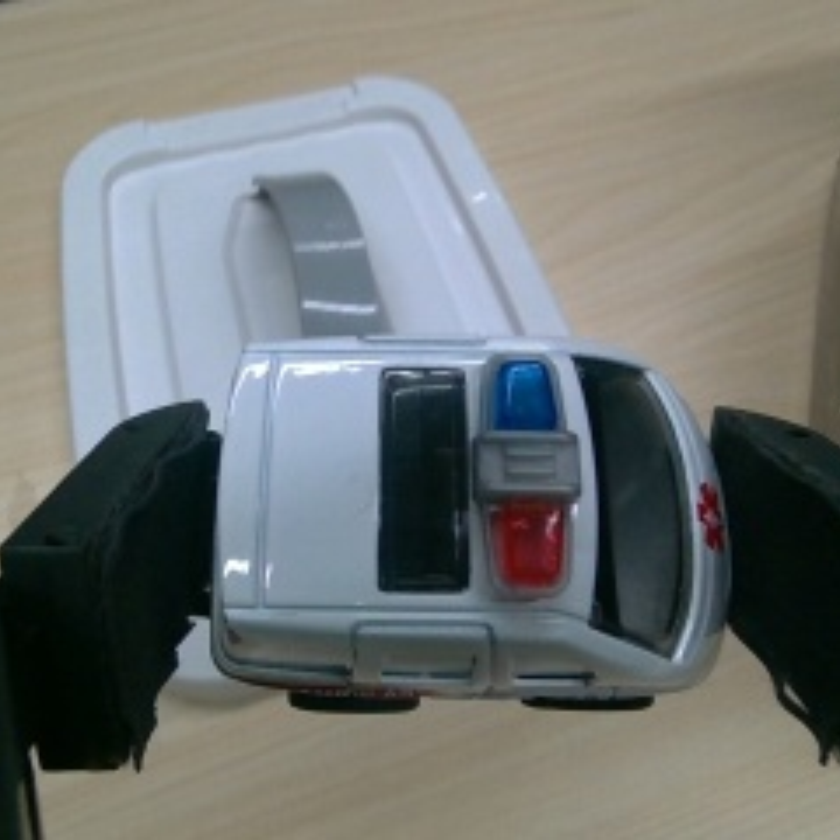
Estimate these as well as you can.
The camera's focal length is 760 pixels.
The width across the white toy car located at <470, 516> works out to 1.5 in.
The span of the white toy car located at <470, 516> along its longest direction is 2.1 in.
As far as I can tell, the white toy car located at <470, 516> is 3.1 in from the camera.
